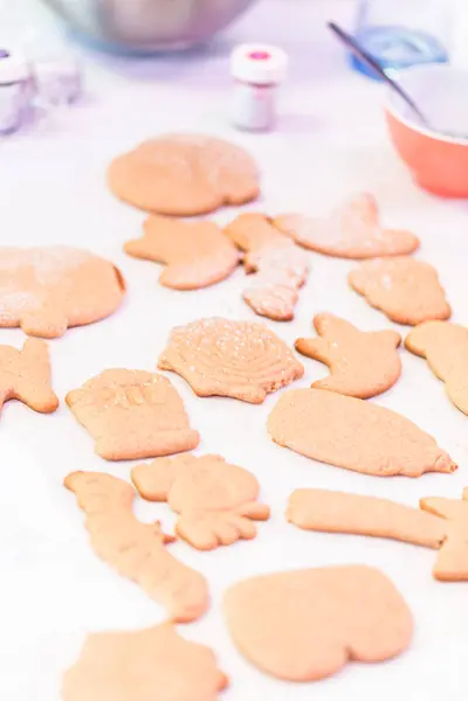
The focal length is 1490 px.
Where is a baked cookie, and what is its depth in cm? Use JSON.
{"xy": [355, 436], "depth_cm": 74.4}
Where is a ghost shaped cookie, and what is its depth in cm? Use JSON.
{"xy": [317, 619], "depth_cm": 65.8}
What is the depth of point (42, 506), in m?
0.708
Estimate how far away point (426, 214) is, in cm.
91.7
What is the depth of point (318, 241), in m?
0.875
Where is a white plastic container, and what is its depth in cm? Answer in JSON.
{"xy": [256, 84], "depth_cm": 97.5}
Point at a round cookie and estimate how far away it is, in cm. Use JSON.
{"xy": [184, 175], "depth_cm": 91.8}
